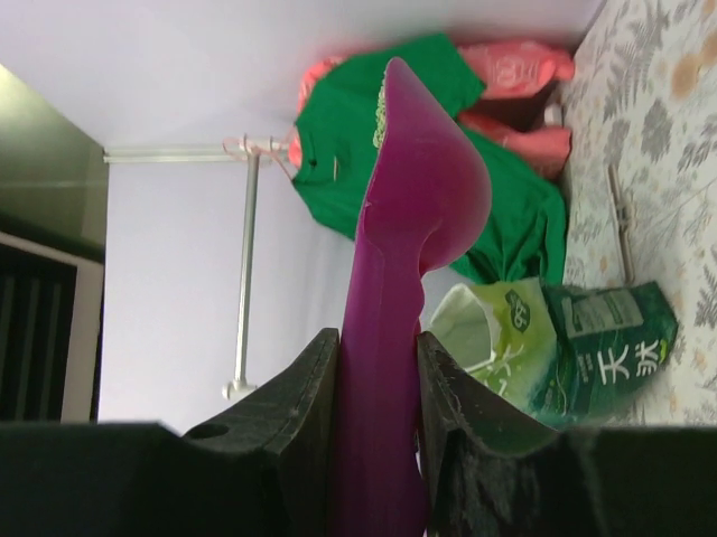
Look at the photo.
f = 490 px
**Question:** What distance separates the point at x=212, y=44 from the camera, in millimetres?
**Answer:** It's about 737 mm away.

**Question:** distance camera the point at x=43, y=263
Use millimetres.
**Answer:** It's 2363 mm away.

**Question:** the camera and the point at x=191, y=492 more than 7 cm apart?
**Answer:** No

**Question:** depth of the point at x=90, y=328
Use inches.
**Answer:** Maybe 101.9 in.

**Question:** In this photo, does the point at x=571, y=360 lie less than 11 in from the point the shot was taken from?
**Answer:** No

